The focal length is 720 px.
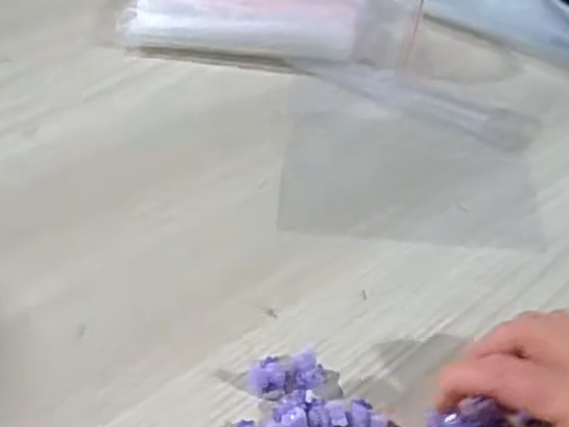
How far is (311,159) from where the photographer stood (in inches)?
18.38

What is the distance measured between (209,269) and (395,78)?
0.213m

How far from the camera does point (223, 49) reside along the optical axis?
546 mm

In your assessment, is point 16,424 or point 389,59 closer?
point 16,424

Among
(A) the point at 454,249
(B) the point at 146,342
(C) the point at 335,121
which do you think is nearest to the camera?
(B) the point at 146,342

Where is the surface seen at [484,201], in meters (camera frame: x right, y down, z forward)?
(0.123, -0.007, 0.451)

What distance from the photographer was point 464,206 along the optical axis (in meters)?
0.446

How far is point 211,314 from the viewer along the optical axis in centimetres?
38.3

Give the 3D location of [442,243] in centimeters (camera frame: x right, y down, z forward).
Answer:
(9.2, 1.8, 42.4)

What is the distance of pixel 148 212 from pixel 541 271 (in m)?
0.225

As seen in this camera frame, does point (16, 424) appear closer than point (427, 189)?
Yes

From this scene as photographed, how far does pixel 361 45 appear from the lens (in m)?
0.527

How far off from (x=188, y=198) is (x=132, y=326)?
0.285 ft

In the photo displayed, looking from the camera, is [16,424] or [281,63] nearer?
[16,424]

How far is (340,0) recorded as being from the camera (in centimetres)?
52.8

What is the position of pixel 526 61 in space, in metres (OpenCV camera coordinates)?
(0.174, -0.109, 0.537)

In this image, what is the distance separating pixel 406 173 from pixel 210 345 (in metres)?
0.178

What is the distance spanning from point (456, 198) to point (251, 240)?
13.3 centimetres

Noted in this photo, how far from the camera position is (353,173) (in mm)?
466

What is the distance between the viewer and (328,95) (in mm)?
505

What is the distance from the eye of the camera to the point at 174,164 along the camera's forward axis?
43.8cm

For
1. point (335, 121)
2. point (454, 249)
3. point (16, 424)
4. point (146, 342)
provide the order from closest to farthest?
1. point (16, 424)
2. point (146, 342)
3. point (454, 249)
4. point (335, 121)

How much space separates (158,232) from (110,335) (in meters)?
0.068
